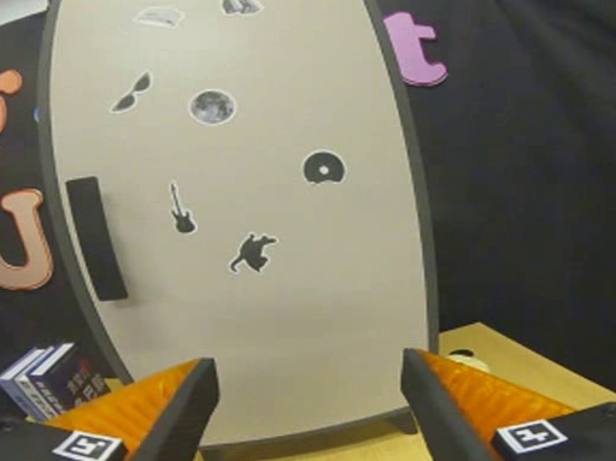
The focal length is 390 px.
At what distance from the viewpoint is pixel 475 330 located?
1020 mm

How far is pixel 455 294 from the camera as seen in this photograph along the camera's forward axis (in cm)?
111.8

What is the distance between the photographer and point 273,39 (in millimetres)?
388

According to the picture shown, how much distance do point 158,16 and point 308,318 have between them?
1.409ft

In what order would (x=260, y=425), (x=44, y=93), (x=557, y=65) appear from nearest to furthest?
(x=44, y=93), (x=260, y=425), (x=557, y=65)

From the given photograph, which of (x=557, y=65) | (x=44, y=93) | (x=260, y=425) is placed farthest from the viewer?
(x=557, y=65)

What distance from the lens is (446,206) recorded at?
1.073 m

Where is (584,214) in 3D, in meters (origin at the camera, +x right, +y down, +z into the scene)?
(0.828, -0.053, 0.977)

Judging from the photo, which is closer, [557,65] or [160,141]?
[160,141]

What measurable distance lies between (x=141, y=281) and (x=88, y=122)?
20.1cm

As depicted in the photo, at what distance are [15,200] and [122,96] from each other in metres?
0.605

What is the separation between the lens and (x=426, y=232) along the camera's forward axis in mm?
458

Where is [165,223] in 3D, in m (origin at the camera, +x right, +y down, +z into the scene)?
(-0.145, -0.008, 0.386)

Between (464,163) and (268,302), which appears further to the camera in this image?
(464,163)

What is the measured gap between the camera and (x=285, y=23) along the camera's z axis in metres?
0.389

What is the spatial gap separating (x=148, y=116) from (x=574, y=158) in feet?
3.777

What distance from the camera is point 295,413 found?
464 millimetres

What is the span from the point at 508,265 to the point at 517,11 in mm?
998

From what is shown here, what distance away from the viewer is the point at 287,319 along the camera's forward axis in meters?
0.434

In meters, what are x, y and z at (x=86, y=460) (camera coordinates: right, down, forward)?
(-0.050, 0.060, 0.064)

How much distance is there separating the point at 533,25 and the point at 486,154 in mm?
569

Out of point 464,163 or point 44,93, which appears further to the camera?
point 464,163

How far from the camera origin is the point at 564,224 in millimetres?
1040
